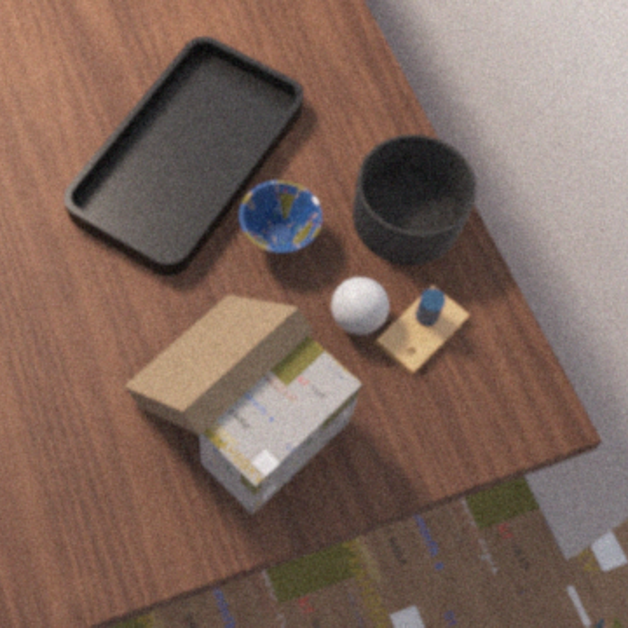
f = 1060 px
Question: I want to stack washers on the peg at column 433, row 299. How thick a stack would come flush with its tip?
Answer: About 3.7 cm

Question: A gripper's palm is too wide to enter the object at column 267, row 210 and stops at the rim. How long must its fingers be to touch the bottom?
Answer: About 4.0 cm

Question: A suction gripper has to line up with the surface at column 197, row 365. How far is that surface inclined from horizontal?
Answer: About 50 deg

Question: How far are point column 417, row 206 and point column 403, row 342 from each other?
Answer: About 16.4 cm

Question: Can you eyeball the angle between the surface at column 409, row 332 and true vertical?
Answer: About 89 deg

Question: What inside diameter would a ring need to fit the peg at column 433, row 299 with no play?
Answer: About 2.4 cm

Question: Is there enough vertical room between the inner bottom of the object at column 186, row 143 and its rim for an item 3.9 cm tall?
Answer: No

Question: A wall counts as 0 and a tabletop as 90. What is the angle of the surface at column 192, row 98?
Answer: About 90 deg

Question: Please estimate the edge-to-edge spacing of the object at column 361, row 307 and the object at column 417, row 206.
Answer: About 4.4 cm

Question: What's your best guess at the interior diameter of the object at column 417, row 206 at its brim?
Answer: About 11.3 cm

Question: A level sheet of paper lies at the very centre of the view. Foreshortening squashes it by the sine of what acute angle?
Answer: About 64 deg

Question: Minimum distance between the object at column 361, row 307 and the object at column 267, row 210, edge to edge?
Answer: About 5.4 cm

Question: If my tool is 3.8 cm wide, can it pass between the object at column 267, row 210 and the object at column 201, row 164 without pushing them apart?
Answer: No

